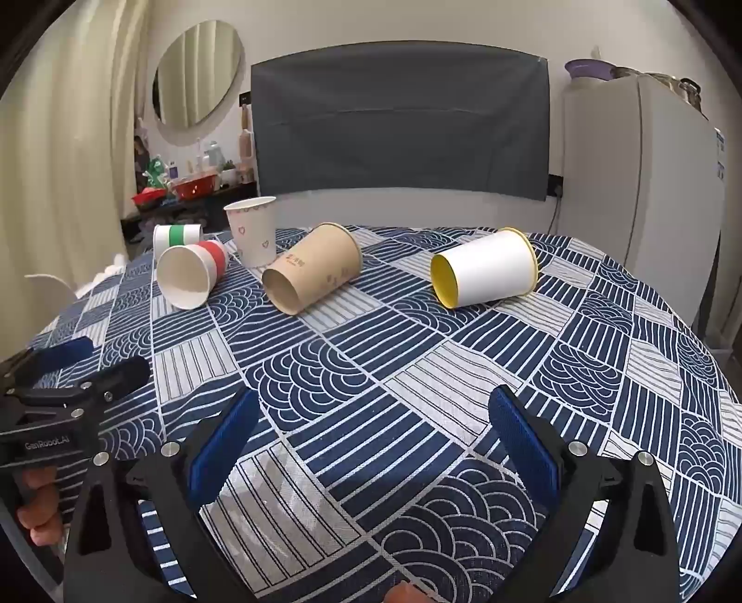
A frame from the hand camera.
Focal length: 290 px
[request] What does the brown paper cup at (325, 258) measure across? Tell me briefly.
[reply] Probably around 5.5 cm.
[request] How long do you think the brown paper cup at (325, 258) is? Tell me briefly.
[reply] Around 10.1 cm long.
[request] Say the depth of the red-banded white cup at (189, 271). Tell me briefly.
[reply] About 27.5 cm from the camera.
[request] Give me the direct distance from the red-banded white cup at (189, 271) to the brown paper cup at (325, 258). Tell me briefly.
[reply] Around 16.5 cm.
